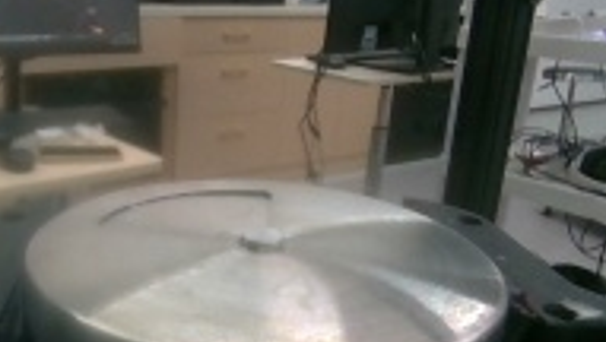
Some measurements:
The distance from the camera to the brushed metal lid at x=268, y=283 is 0.08 m.
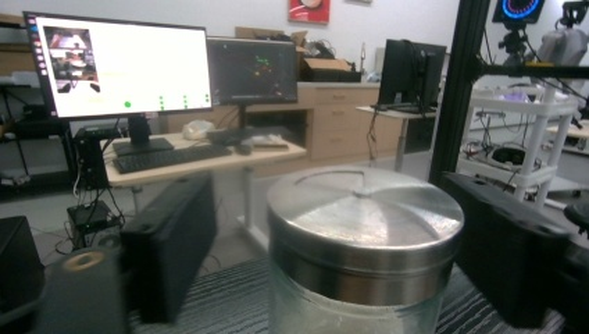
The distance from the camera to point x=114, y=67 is 1.13 m.
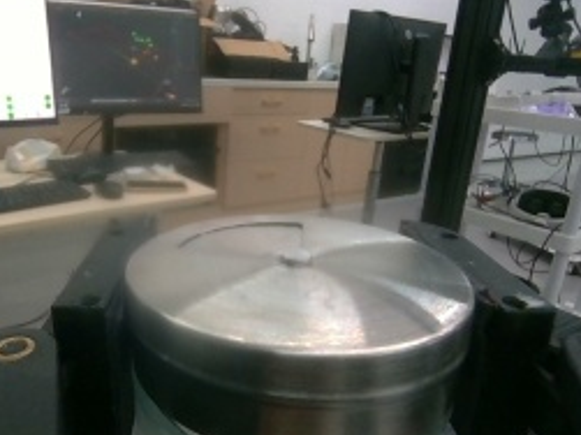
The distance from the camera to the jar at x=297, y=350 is 0.06 m.
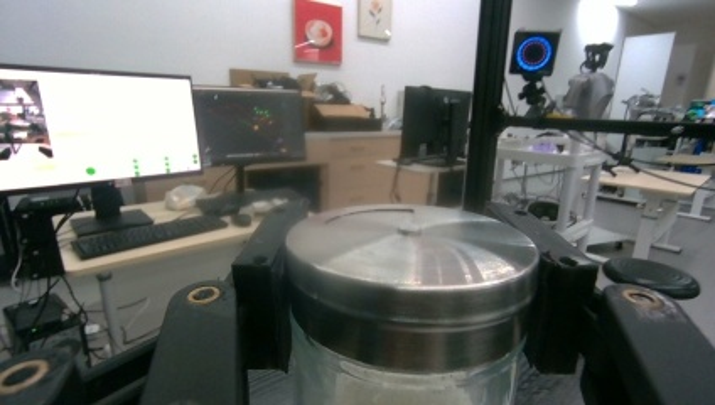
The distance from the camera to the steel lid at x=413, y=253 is 0.08 m.
